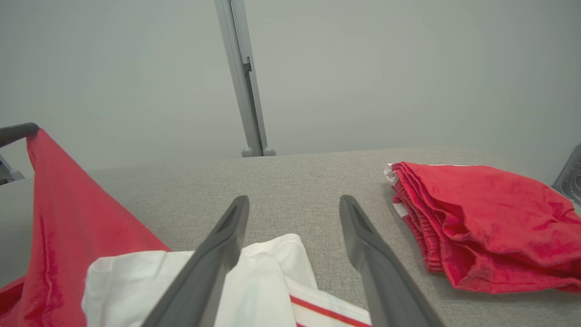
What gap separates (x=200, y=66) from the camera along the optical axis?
61.4cm

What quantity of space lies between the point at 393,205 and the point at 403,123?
501 millimetres

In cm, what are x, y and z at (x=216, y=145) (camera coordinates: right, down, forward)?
(-24.8, -12.1, 74.9)

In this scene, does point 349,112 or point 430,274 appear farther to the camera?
point 349,112

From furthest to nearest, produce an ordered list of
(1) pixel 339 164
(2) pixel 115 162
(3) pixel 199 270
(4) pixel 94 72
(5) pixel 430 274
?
(2) pixel 115 162
(4) pixel 94 72
(1) pixel 339 164
(5) pixel 430 274
(3) pixel 199 270

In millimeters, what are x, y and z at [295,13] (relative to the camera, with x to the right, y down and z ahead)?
(11, -400, 527)

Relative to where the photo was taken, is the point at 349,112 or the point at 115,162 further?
the point at 115,162

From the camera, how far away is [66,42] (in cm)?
58.7

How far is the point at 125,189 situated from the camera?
0.347 meters

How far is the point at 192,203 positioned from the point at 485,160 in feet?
1.452

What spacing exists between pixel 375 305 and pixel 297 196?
22.0 centimetres

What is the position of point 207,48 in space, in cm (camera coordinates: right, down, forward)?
(-22.0, -35.2, 58.9)

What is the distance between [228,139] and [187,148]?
0.494 feet

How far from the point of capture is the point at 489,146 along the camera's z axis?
665 millimetres

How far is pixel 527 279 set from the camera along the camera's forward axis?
5.92 inches

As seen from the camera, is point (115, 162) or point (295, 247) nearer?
point (295, 247)

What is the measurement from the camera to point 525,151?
663mm

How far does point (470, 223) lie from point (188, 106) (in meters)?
0.729

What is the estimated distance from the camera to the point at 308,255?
206 millimetres

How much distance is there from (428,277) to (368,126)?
558 millimetres

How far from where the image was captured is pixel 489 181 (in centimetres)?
22.4

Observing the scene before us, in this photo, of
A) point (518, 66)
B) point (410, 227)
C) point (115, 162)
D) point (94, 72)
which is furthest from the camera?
point (115, 162)

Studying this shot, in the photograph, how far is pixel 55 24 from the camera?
0.560 m
